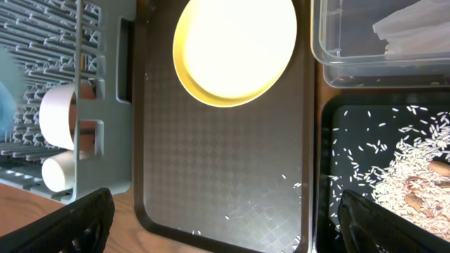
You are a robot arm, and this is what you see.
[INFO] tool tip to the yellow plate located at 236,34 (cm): 28.5
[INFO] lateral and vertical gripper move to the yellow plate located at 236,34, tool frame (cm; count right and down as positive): (1.8, -5.5)
